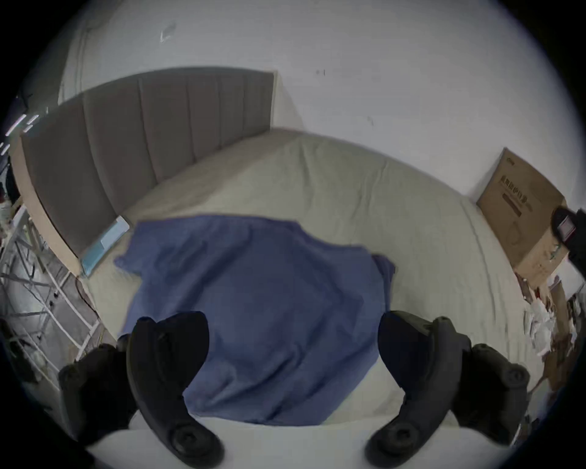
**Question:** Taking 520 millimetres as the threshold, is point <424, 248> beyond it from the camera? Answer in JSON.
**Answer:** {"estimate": false}

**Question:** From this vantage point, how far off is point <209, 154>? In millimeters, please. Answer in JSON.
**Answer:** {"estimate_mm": 552}

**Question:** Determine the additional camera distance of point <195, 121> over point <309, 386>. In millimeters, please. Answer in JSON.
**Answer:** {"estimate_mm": 270}

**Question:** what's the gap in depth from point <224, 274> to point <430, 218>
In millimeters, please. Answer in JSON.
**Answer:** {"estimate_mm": 196}

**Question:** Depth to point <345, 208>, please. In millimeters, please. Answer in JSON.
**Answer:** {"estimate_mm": 394}

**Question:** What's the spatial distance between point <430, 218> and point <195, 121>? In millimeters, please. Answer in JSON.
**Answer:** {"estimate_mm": 806}

